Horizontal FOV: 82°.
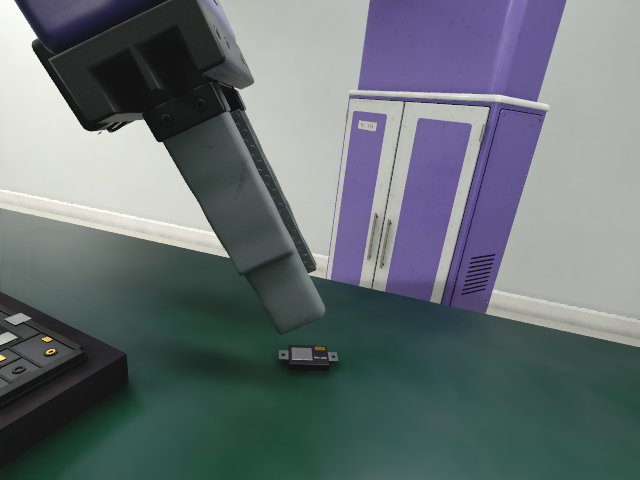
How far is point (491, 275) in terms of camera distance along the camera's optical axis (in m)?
0.869

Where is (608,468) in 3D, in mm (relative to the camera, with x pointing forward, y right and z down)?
(166, 130, 103)

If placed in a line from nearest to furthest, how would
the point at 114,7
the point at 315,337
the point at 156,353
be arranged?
1. the point at 114,7
2. the point at 156,353
3. the point at 315,337

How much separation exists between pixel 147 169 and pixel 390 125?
1864 mm

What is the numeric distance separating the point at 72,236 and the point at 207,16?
1.038 feet

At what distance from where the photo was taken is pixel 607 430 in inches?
7.40

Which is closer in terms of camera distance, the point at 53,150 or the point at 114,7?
the point at 114,7

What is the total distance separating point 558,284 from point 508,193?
1388 millimetres

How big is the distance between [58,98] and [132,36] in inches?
111.94

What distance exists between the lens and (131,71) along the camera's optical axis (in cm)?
12.6

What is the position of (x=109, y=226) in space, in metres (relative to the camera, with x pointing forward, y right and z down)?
(2.480, -1.418, -0.091)

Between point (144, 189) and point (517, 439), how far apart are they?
2521 mm

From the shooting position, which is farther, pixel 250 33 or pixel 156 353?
pixel 250 33

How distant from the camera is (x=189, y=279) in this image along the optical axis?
29.1cm

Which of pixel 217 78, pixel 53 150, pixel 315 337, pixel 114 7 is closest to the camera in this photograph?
pixel 114 7

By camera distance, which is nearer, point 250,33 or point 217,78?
point 217,78

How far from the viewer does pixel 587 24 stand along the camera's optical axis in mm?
1535

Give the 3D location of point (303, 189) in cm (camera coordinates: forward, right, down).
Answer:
(207.1, -9.3, -28.4)

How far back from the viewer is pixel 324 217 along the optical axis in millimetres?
2089

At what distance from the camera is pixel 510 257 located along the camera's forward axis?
189.2 centimetres

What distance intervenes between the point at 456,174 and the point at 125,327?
0.699 meters

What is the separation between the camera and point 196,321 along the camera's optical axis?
23.8 centimetres

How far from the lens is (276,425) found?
0.168m
